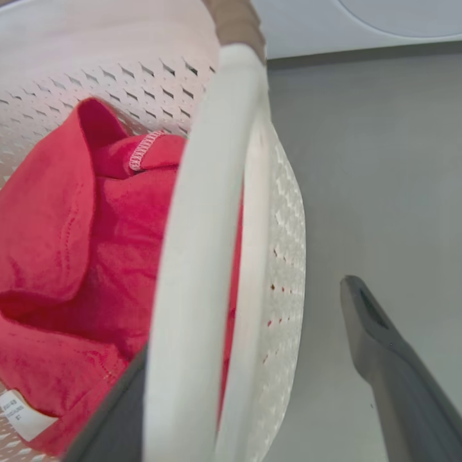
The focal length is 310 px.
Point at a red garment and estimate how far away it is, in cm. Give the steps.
Position in the image: (59, 292)
Edge pixels: (35, 408), (103, 105)
Size in the image = √((103 - 35)² + (408 - 105)²) = 311 px
Real size ≈ 16.2 cm
Depth = focal length × real size / size in the image = 310 × 16.2 / 311 = 16.1 cm
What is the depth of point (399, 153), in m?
0.20
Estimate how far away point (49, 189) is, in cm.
17.1
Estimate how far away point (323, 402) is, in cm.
19.0
